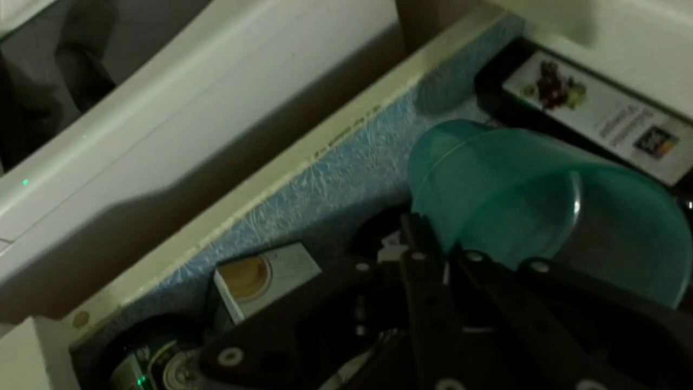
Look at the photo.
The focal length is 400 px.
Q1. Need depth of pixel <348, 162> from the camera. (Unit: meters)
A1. Roughly 0.319m from the viewpoint.

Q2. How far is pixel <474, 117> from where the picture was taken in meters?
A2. Its depth is about 0.400m.

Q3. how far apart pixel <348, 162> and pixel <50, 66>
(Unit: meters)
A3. Around 0.394m.

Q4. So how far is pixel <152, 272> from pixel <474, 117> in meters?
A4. Just about 0.318m.

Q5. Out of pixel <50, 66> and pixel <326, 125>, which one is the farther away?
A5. The farther one is pixel <50, 66>.

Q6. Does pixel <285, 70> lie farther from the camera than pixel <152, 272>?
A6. Yes

